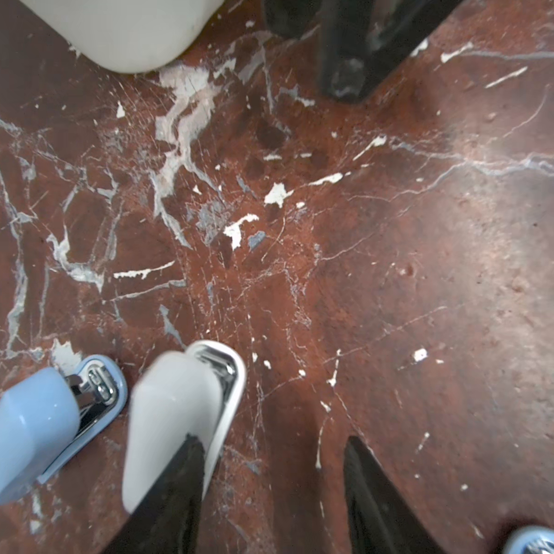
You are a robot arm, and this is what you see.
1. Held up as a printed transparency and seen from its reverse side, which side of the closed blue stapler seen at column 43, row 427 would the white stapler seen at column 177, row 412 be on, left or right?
Left
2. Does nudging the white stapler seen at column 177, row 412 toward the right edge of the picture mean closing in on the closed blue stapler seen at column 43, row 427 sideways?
No
